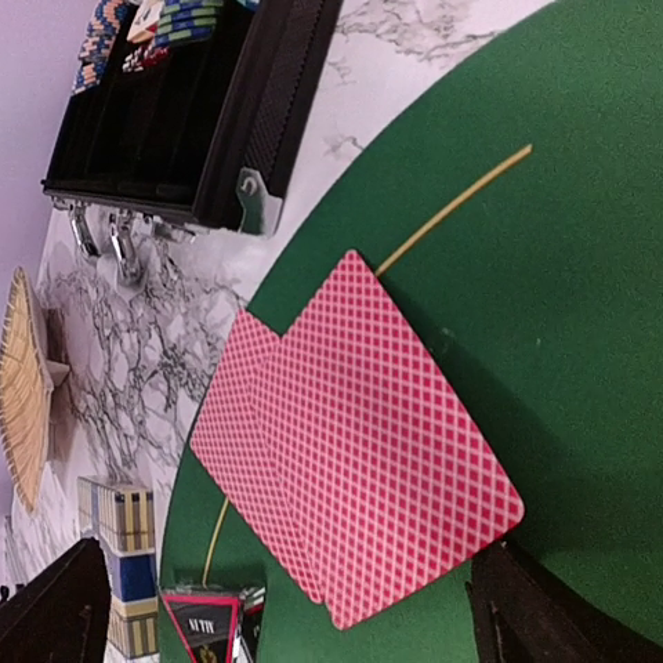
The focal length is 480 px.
[request] How far ahead, along the approach direction, is the dark red-edged triangle at pixel (205, 620) from the gripper fingers, in cm? Digits only.
[reply] 3.0
[request] Which way to the dark red-edged triangle at pixel (205, 620) from the tool tip, left or right?
[reply] left
